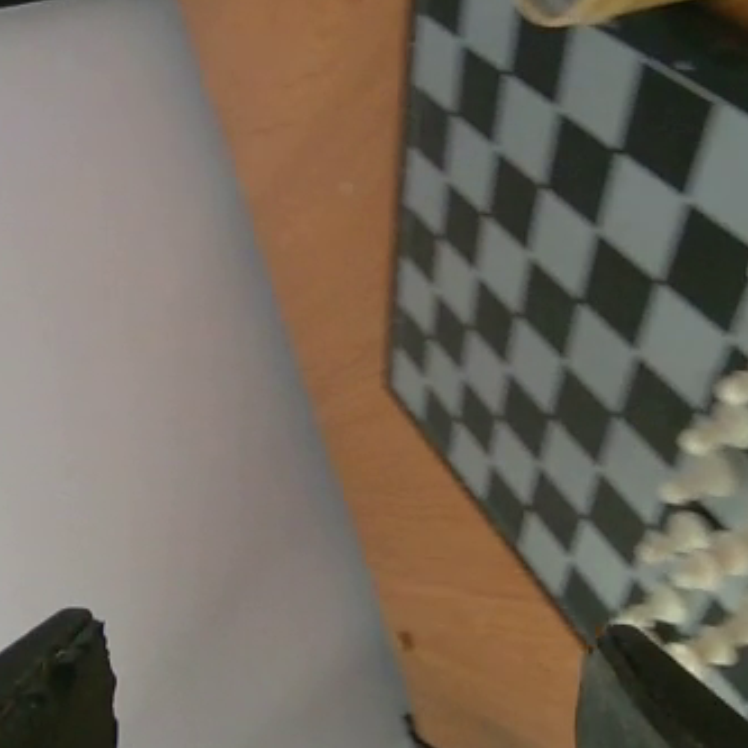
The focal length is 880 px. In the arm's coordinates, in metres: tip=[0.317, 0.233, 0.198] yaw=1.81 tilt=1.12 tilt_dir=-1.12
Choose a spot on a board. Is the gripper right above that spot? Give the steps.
Board: pixel (600, 176)
Going straight down, the gripper lands: right of the picture
Gap right in the picture ~ -0.159 m
Gap up in the picture ~ -0.057 m
Picture right, in the arm's axes = (cos(yaw), sin(yaw)) = (cos(1.81), sin(1.81)) = (-0.237, 0.972)
Picture up, in the arm's axes = (-sin(yaw), cos(yaw)) = (-0.972, -0.237)
Move = gap right * picture right + gap up * picture up = -0.159 * (-0.237, 0.972) + (-0.057) * (-0.972, -0.237) = (0.093, -0.141) m
Target = tip + move = (0.317, 0.233) + (0.093, -0.141) = (0.410, 0.092) m
Distance to move = sqrt(0.093**2 + (-0.141)**2) = 0.169 m
Lined up (within 0.02 m)? 0.169 >= 0.02, so no
